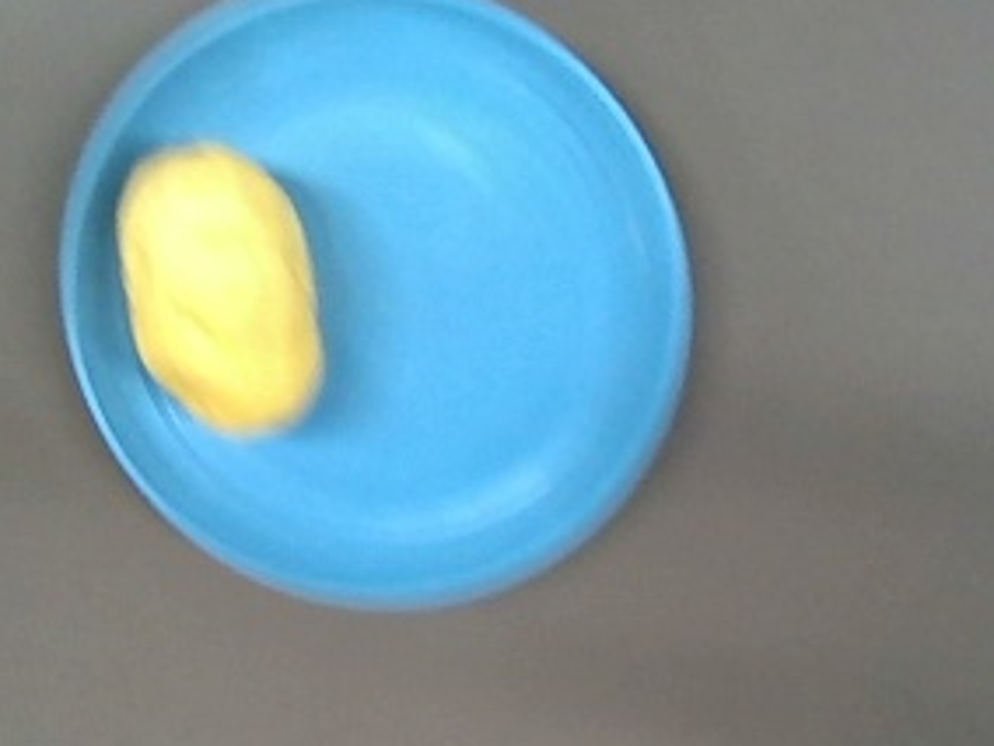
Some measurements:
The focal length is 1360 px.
To move the yellow potato off the picture by the shortest route, should it be slid left or right? Answer: left
If the right half of the photo were blacked out, could you still see the yellow potato? Answer: yes
If you rescaled a life-size picture of the light-blue plate seen at (484, 204) to the real size of the yellow potato, would it get smaller? Answer: yes
If a robot planned a grasp for the yellow potato assuming it was the size of the light-blue plate seen at (484, 204), would it overestimate or underestimate the object's width? Answer: overestimate
